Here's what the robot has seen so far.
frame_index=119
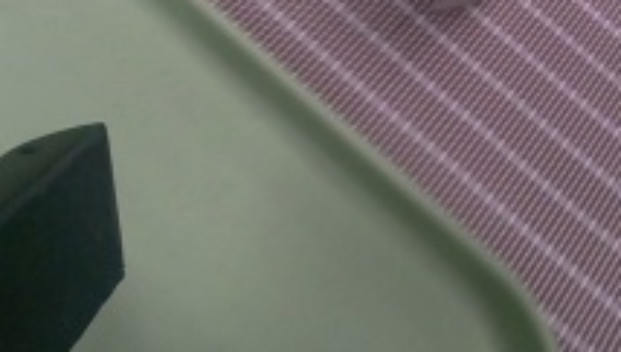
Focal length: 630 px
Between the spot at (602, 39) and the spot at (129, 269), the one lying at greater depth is the spot at (602, 39).
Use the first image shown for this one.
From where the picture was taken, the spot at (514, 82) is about 16 cm away.
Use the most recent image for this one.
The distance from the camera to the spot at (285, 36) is 15 cm.
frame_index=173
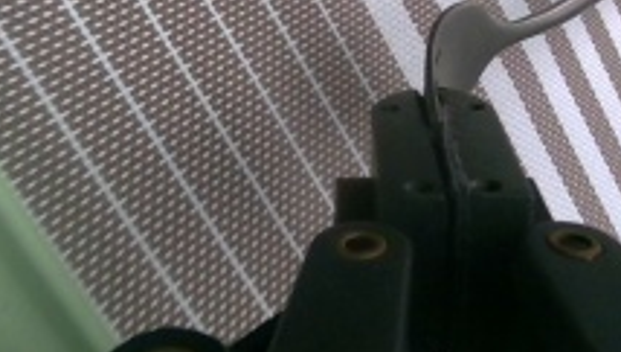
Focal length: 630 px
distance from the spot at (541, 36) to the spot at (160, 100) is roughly 12 cm
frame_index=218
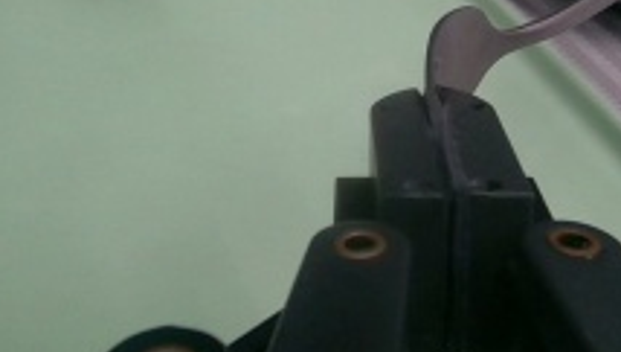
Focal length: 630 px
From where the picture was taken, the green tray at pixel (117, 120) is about 27 cm away.
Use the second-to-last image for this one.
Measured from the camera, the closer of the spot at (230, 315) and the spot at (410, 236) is the spot at (410, 236).
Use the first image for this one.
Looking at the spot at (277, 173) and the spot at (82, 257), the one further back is the spot at (277, 173).
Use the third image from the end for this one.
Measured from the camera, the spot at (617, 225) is 15 cm away.
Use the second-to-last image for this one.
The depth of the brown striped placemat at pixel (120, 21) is 12 cm.
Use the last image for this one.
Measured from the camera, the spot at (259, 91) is 27 cm away.
